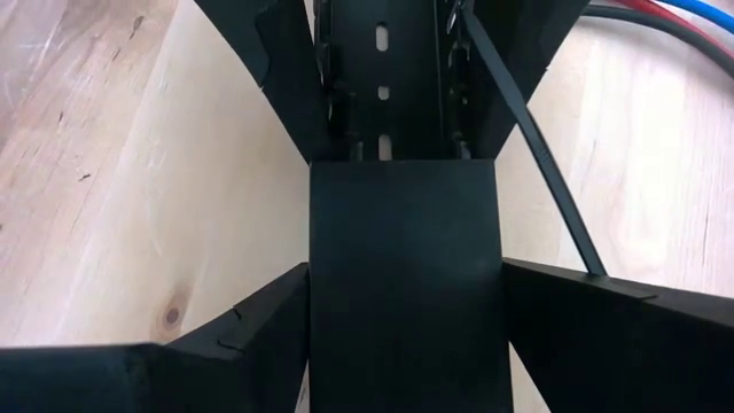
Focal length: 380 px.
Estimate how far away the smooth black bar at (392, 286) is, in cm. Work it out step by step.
Real size ≈ 4.6 cm
Opposite edges: (311, 287), (500, 285)
Size in the image = √((500 - 311)² + (287 - 285)²) = 189 px
Distance = focal length · real size / size in the image = 380 · 4.6 / 189 = 9.2 cm
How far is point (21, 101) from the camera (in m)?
0.147
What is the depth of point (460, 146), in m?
0.103
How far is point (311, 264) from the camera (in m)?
0.091
